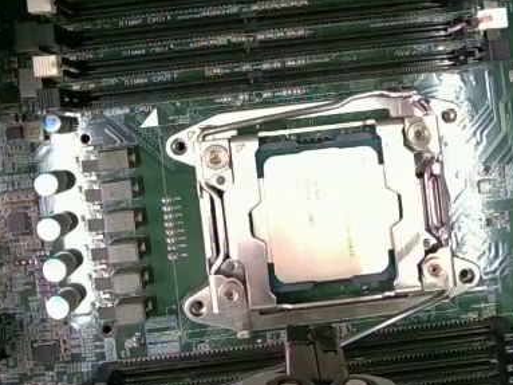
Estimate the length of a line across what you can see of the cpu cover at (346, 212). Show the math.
Actual span ≈ 8.4 cm
Endpoints: (203, 231), (449, 199)
Span in the image = √((449 − 203)² + (231 − 199)²) = 248 px
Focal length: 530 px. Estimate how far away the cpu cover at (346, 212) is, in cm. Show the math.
Depth = focal length × actual span / span in the image = 530 × 8.4 / 248 = 18.0 cm
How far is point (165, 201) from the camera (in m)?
0.183
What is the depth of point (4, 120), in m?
0.183
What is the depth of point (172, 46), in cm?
18.3
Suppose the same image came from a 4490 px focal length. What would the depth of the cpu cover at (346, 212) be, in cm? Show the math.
Depth = focal length × actual span / span in the image = 4490 × 8.4 / 248 = 152.1 cm
